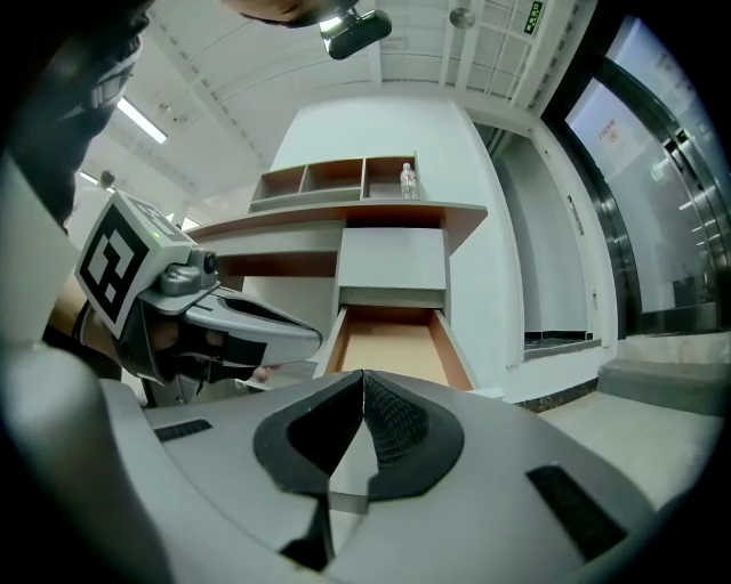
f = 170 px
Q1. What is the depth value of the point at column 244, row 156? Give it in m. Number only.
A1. 1.831

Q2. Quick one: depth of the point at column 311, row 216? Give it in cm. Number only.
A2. 35.2

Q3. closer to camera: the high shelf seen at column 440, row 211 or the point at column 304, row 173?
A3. high shelf seen at column 440, row 211

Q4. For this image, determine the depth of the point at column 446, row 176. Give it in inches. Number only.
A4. 32.2

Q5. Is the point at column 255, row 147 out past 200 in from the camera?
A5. nope

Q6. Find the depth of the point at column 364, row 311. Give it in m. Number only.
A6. 0.375

